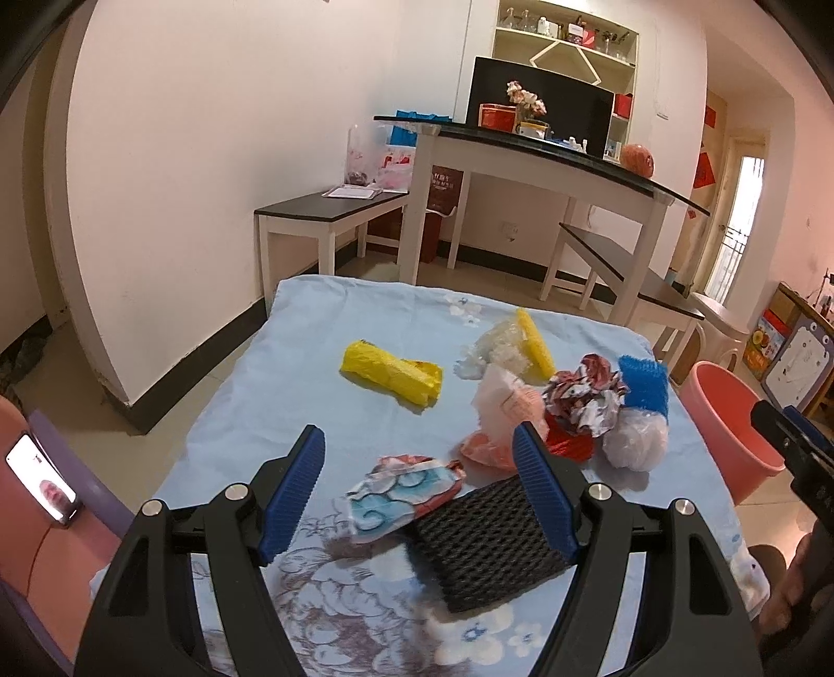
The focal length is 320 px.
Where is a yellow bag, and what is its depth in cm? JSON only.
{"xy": [391, 372], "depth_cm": 27.6}
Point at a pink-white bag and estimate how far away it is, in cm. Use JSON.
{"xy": [502, 403], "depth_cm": 20.0}
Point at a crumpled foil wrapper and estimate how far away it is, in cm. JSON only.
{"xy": [584, 399], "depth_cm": 22.7}
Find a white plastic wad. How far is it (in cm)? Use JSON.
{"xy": [635, 439], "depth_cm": 20.2}
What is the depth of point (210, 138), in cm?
60.6
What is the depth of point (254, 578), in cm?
4.4
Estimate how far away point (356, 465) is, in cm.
21.5
